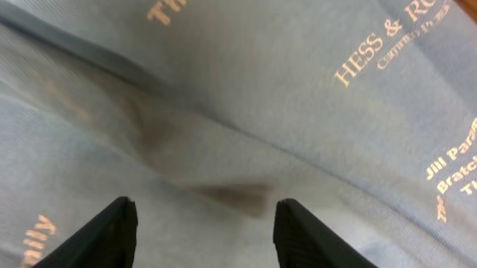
how far do the fingers have to go forward to get to the grey garment at x=34, y=131
Give it in cm.
2.4 centimetres
How far left or right should I steer the arm to line up with the grey garment at x=34, y=131? Give it in cm.
left by 5.9 centimetres
How far do you have to raise or lower the gripper, in its own frame, to point straight at the grey garment at x=34, y=131? Give it in cm.
up by 1.3 centimetres
